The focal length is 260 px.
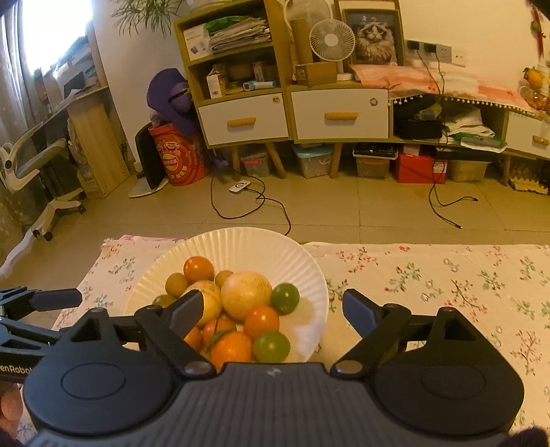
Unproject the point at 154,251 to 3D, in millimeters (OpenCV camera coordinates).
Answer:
(-184, 28, 369)

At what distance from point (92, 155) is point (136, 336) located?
174.2 cm

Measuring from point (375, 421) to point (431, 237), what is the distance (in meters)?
0.841

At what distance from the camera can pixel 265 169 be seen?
44.89 inches

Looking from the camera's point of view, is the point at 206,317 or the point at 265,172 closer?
the point at 206,317

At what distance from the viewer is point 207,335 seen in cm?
21.0

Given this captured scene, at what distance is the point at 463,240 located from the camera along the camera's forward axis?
2.189 feet

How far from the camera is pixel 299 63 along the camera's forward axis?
0.851 meters

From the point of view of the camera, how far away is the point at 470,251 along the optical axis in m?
0.258

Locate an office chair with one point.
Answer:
(42, 159)

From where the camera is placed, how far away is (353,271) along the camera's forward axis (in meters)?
0.276

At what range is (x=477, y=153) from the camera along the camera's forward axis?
0.762m

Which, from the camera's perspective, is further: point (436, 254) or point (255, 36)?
point (255, 36)

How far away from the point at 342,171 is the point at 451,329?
1095 mm

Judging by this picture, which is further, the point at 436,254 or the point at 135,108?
the point at 135,108

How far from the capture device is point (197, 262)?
267mm

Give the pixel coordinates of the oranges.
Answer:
(230,347)

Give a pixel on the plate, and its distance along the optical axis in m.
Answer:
(241, 241), 0.303 m

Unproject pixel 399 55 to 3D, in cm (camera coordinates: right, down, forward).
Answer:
(55.1, -77.8, 81.0)

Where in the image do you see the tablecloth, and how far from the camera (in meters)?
(447,282), 0.236 meters

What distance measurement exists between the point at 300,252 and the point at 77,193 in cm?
189.1
